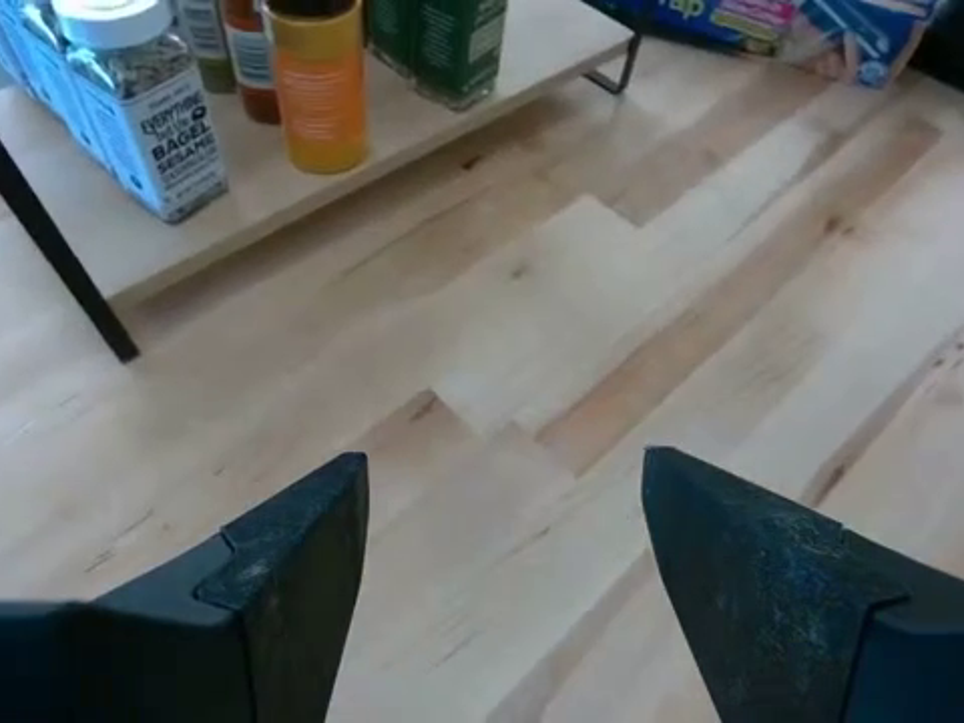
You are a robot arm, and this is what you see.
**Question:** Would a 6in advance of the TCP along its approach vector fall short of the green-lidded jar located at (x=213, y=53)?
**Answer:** yes

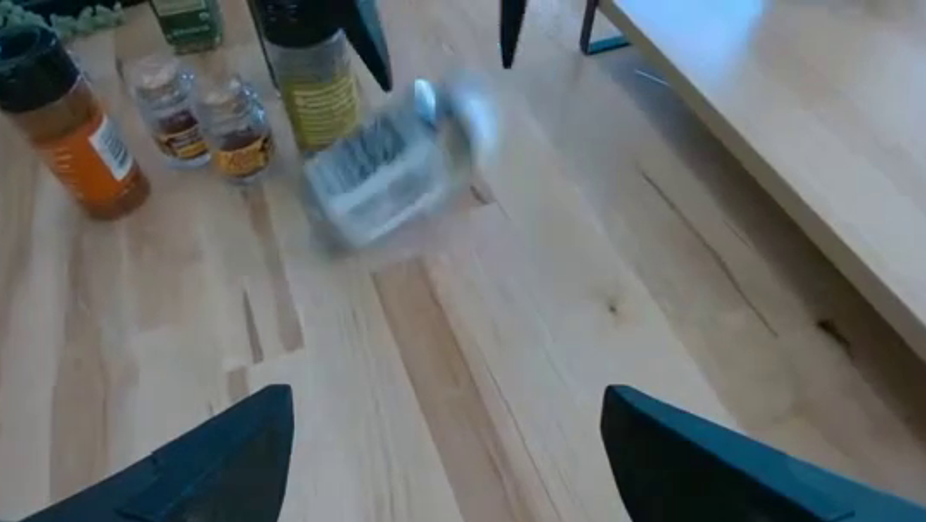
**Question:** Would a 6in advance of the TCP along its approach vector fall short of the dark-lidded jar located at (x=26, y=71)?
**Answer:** yes

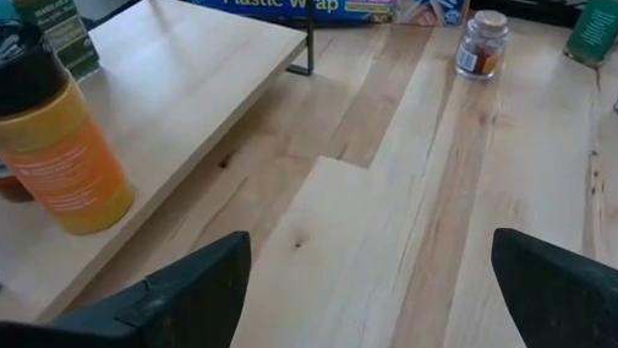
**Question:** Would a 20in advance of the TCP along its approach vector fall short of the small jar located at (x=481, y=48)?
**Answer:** no

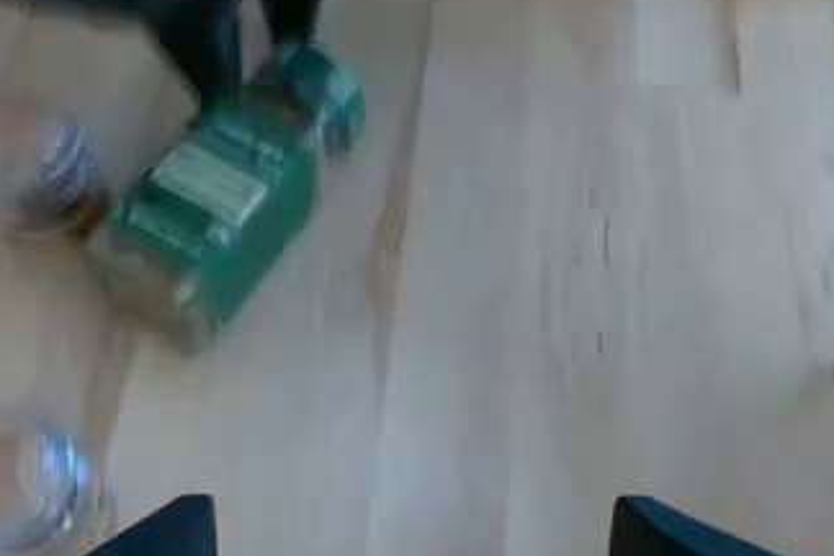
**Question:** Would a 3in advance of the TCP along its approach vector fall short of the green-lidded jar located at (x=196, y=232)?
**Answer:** yes

